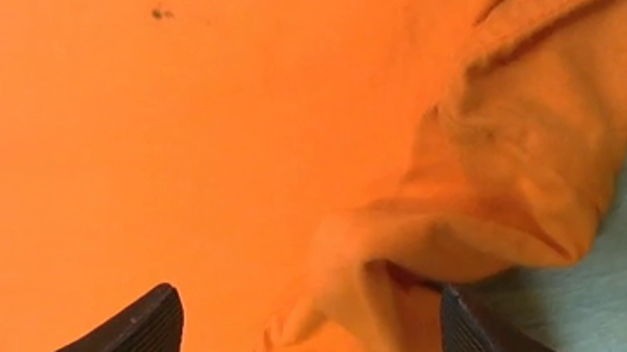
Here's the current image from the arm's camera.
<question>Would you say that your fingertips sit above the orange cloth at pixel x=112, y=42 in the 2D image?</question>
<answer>No.</answer>
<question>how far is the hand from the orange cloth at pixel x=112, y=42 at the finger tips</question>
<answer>About 19.8 cm from the orange cloth at pixel x=112, y=42.</answer>
